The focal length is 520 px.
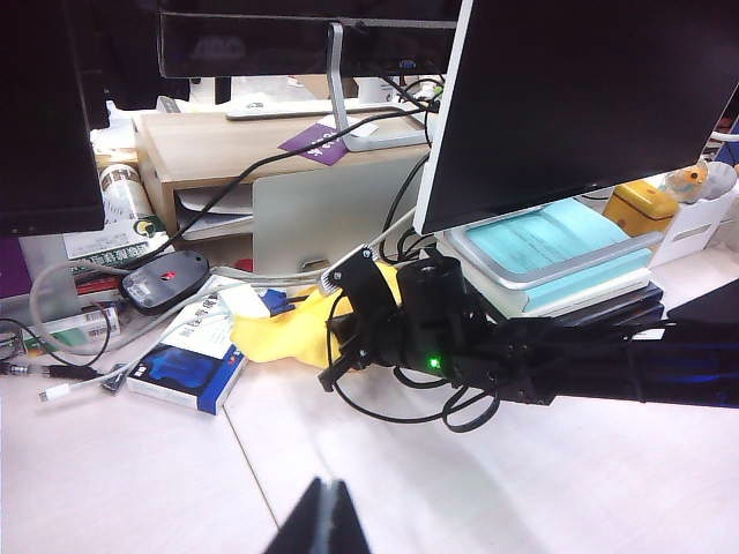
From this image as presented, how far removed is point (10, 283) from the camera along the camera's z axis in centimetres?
51.5

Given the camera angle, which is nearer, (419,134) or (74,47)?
(74,47)

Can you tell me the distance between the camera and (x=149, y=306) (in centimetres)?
59.7

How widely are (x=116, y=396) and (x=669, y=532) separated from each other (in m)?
0.57

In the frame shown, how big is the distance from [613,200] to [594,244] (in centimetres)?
14.9

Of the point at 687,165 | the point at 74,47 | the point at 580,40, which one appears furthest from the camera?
the point at 687,165

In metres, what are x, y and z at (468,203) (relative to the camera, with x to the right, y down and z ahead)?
(0.092, -0.078, 0.544)

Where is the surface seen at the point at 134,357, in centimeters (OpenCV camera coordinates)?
(-27.0, 8.7, 58.0)

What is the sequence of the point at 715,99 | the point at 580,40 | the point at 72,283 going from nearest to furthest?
the point at 580,40 → the point at 72,283 → the point at 715,99

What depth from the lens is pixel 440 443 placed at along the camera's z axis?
1.813ft

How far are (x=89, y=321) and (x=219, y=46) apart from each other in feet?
1.20

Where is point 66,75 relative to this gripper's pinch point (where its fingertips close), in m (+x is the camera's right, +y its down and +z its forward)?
(-0.159, -0.147, 0.187)

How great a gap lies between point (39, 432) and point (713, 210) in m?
0.99

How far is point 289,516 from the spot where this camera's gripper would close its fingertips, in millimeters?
419

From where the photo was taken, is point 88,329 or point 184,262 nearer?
point 88,329

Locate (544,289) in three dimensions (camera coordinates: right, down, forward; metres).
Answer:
(0.201, 0.013, 0.639)

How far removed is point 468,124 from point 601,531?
0.40 m

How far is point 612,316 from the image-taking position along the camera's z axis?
2.321ft

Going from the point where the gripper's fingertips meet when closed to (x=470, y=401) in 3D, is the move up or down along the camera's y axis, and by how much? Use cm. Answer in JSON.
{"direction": "down", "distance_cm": 7.1}

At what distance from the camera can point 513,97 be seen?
0.49m

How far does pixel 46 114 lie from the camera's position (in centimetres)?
28.7

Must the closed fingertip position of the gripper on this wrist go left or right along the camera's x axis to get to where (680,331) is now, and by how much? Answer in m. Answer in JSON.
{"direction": "right", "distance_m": 0.221}

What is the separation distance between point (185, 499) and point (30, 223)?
0.918 ft

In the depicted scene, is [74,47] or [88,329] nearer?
[74,47]

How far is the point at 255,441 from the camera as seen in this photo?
0.52 m

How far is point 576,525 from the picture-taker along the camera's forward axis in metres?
0.50

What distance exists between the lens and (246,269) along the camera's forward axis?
71.3 cm
